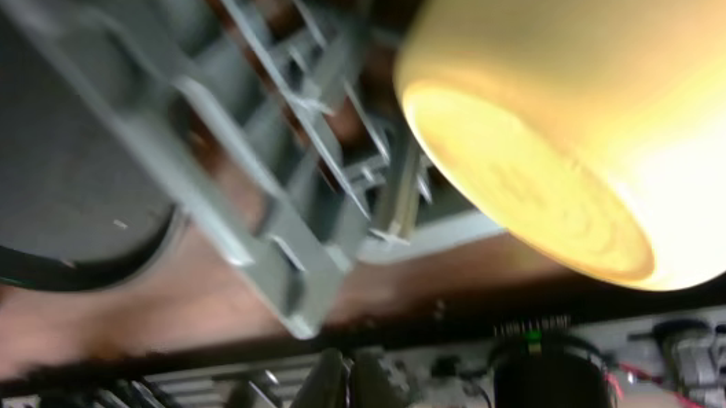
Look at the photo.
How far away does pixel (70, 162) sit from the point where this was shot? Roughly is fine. 29 centimetres
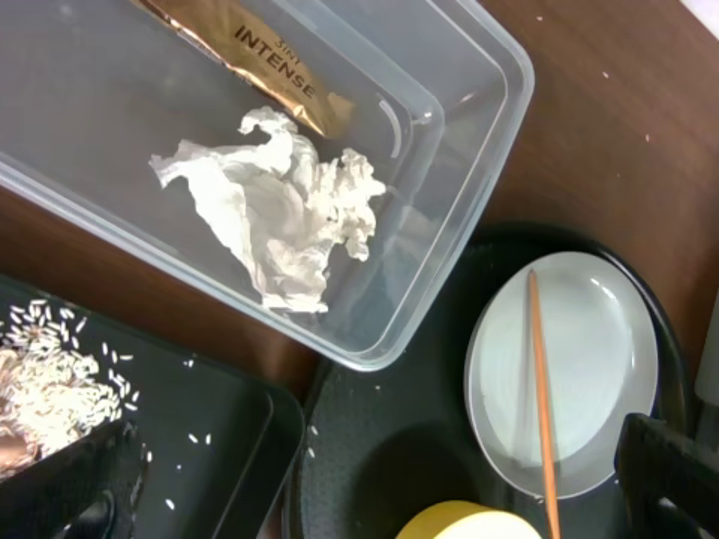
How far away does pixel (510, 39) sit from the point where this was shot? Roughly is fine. 25 centimetres
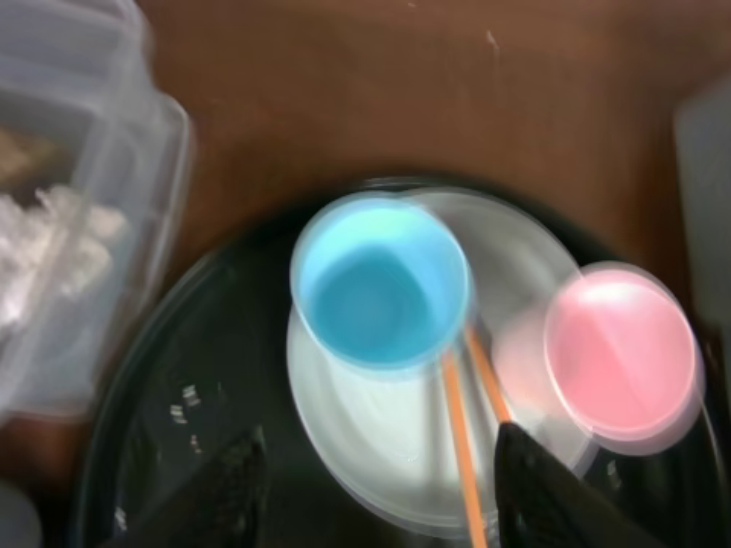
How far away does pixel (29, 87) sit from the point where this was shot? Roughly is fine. 30 centimetres
